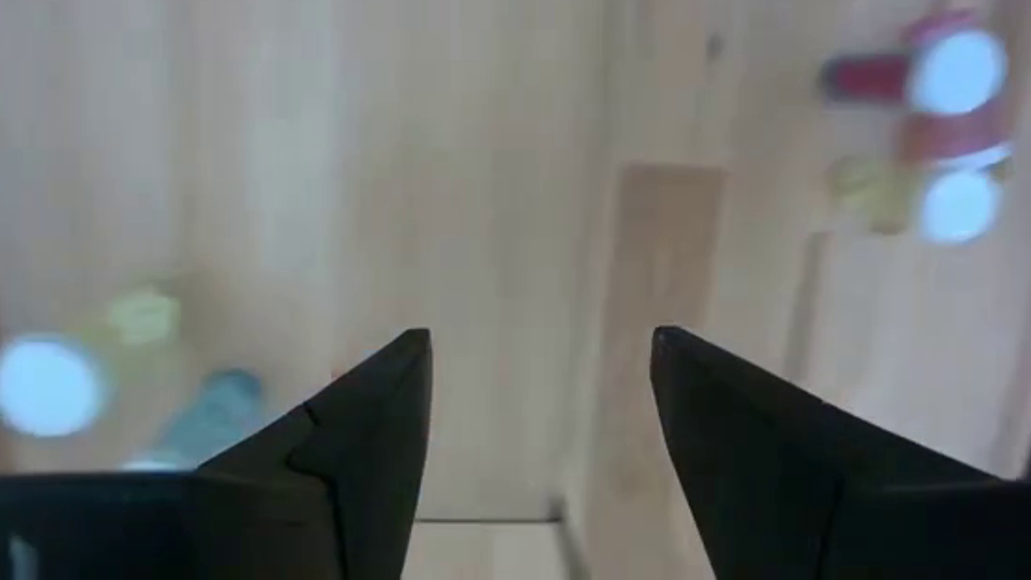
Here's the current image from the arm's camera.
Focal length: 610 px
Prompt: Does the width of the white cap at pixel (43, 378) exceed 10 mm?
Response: Yes

